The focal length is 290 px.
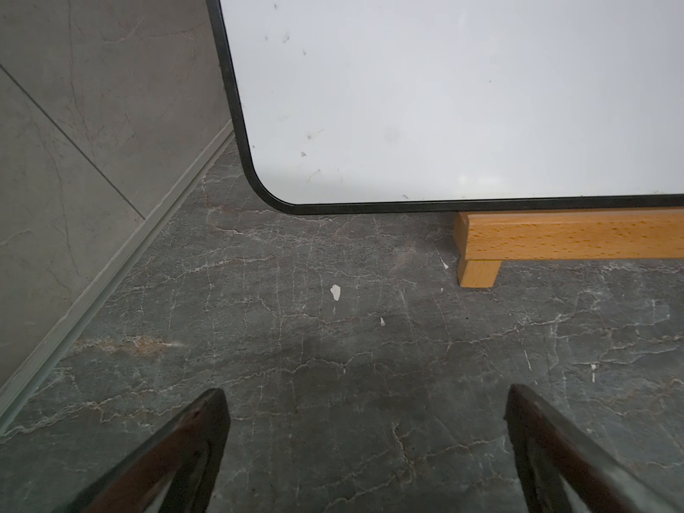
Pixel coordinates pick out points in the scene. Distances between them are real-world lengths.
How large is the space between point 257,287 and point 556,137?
0.582 feet

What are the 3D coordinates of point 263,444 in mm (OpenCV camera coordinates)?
(-36, 82, 141)

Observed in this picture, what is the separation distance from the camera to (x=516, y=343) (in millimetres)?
145

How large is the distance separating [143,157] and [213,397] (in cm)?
29.0

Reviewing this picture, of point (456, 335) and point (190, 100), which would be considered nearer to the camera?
point (456, 335)

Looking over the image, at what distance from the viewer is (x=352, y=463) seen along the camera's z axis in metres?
0.131

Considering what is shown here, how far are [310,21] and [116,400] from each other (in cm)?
19.7

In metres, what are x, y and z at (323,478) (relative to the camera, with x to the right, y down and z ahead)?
(-0.007, 0.091, 0.130)

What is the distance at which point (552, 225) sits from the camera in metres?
0.115

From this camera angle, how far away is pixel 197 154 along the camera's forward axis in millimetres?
360

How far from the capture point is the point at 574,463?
0.061m

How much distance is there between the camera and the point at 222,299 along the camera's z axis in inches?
7.45

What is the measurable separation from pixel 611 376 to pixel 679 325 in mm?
50

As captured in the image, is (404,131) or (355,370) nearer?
(404,131)

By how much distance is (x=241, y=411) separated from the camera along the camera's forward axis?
151 millimetres

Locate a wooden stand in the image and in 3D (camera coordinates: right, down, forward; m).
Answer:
[613, 233], at (0.115, -0.009, 0.112)

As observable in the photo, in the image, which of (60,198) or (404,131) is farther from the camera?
(60,198)

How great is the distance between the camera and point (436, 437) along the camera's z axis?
0.130 m
